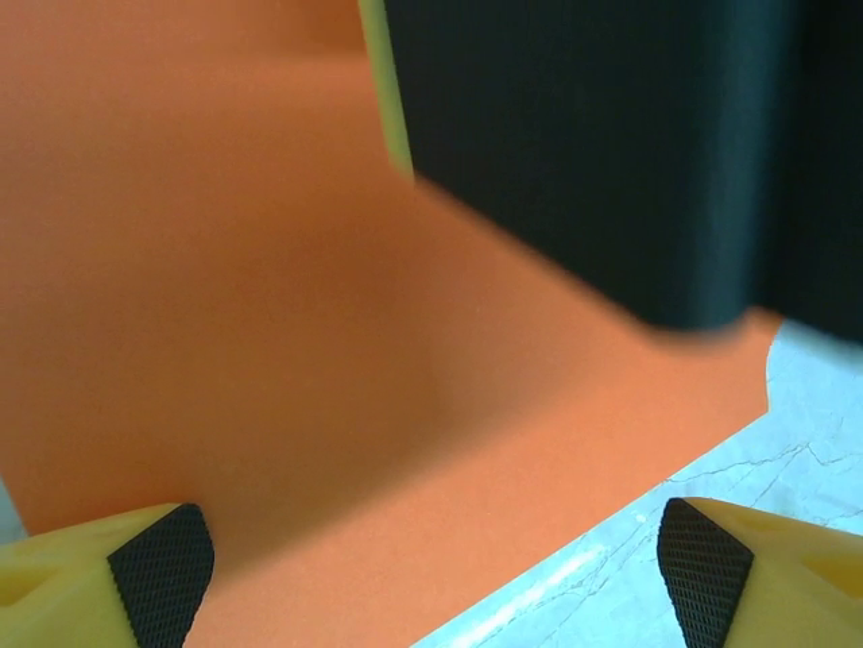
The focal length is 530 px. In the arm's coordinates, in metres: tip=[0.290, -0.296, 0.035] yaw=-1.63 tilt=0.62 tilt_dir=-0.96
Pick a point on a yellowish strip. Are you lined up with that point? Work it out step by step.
Yellowish strip: pixel (389, 95)
Going straight down, the gripper lands at: (380, 488)
Offset right in the image: about -0.018 m
Offset up in the image: about 0.064 m
Image right, in the arm's axes = (cos(yaw), sin(yaw)) = (cos(-1.63), sin(-1.63)) = (-0.059, -0.998)
Image up, in the arm's axes = (-sin(yaw), cos(yaw)) = (0.998, -0.059)
Move = offset right * image right + offset up * image up = -0.018 * (-0.059, -0.998) + 0.064 * (0.998, -0.059) = (0.065, 0.014) m
Goal = tip + move = (0.290, -0.296) + (0.065, 0.014) = (0.355, -0.282) m
Length of the move = sqrt(0.065^2 + 0.014^2) = 0.066 m
Lined up (within 0.02 m)? 0.066 >= 0.02, so no
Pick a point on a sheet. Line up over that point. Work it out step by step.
Sheet: pixel (270, 351)
Going straight down, the gripper lands at: (380, 488)
Offset right in the image: about -0.022 m
Offset up in the image: about 0.031 m
Image right, in the arm's axes = (cos(yaw), sin(yaw)) = (cos(-1.63), sin(-1.63)) = (-0.059, -0.998)
Image up, in the arm's axes = (-sin(yaw), cos(yaw)) = (0.998, -0.059)
Move = offset right * image right + offset up * image up = -0.022 * (-0.059, -0.998) + 0.031 * (0.998, -0.059) = (0.032, 0.020) m
Goal = tip + move = (0.290, -0.296) + (0.032, 0.020) = (0.322, -0.276) m
Length of the move = sqrt(0.032^2 + 0.020^2) = 0.038 m
Lined up before moving (within 0.02 m)? 0.038 >= 0.02, so no
